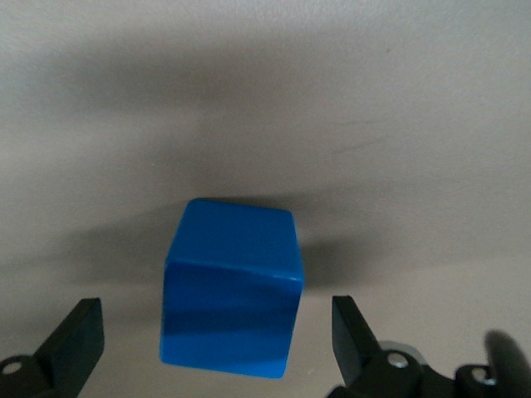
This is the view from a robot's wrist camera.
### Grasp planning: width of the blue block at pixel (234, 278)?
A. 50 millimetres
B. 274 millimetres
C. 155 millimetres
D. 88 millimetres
A.

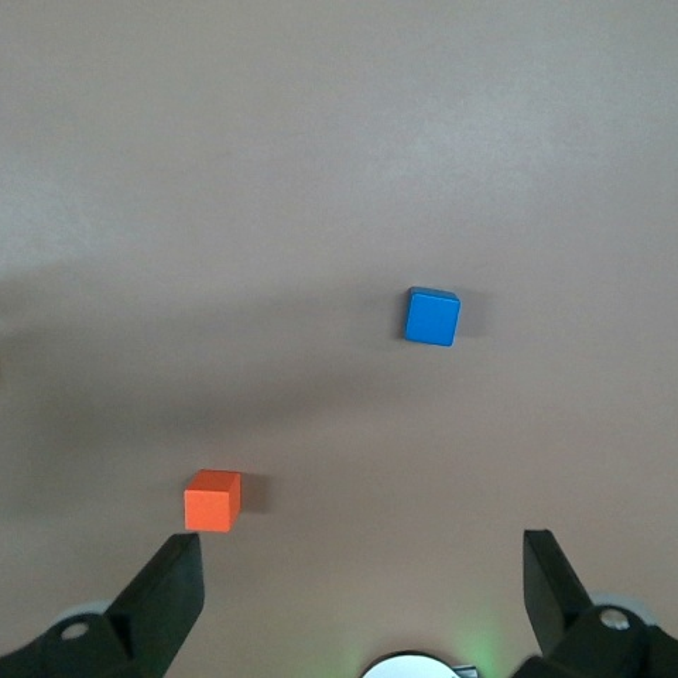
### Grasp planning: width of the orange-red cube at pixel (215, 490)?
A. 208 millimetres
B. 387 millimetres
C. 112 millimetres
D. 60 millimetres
D.

